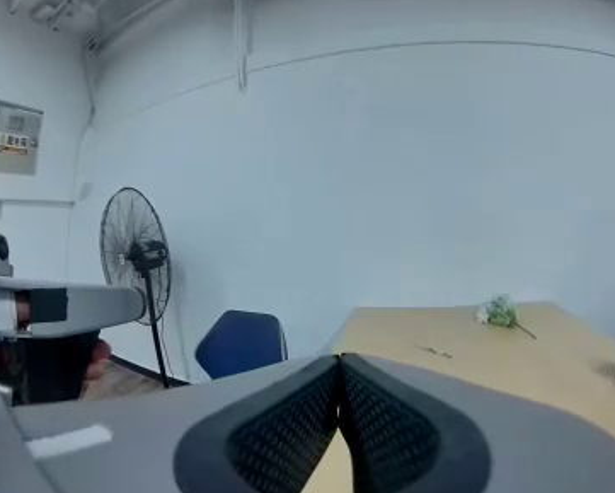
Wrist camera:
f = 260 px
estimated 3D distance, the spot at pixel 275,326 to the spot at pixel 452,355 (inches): 26.8
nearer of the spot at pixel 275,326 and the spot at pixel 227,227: spot at pixel 275,326
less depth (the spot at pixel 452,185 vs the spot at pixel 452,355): spot at pixel 452,355
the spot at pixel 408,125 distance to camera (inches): 44.9
